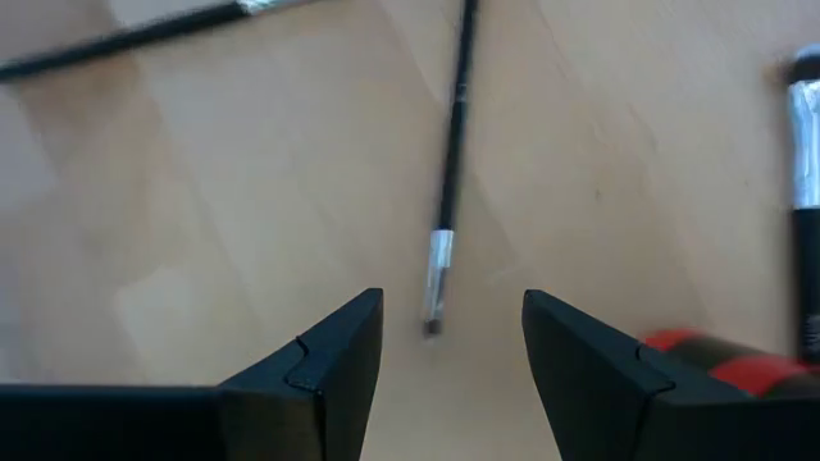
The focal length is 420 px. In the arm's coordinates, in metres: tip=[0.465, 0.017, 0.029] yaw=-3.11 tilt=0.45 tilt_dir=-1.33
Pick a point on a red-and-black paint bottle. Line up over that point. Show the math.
Red-and-black paint bottle: pixel (704, 359)
Spot straight below the gripper: (453, 299)
Offset right in the image ≈ 0.066 m
Offset up in the image ≈ -0.013 m
Image right, in the arm's axes = (cos(yaw), sin(yaw)) = (cos(-3.11), sin(-3.11)) = (-1.000, -0.032)
Image up, in the arm's axes = (-sin(yaw), cos(yaw)) = (0.032, -1.000)
Move = offset right × image right + offset up × image up = 0.066 × (-1.000, -0.032) + (-0.013) × (0.032, -1.000) = (-0.066, 0.011) m
Goal = tip + move = (0.465, 0.017) + (-0.066, 0.011) = (0.399, 0.028) m
Length of the move = √((-0.066)² + 0.011²) = 0.067 m
Lined up before moving (within 0.02 m)? 0.067 ≥ 0.02, so no
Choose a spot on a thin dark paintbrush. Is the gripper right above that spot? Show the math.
Thin dark paintbrush: pixel (447, 192)
Spot straight below the gripper: (453, 299)
Offset right in the image ≈ -0.002 m
Offset up in the image ≈ 0.036 m
Image right, in the arm's axes = (cos(yaw), sin(yaw)) = (cos(-3.11), sin(-3.11)) = (-1.000, -0.032)
Image up, in the arm's axes = (-sin(yaw), cos(yaw)) = (0.032, -1.000)
Move = offset right × image right + offset up × image up = -0.002 × (-1.000, -0.032) + 0.036 × (0.032, -1.000) = (0.003, -0.036) m
Goal = tip + move = (0.465, 0.017) + (0.003, -0.036) = (0.468, -0.019) m
Length of the move = √(0.003² + (-0.036)²) = 0.036 m
Lined up (within 0.02 m)? 0.036 ≥ 0.02, so no
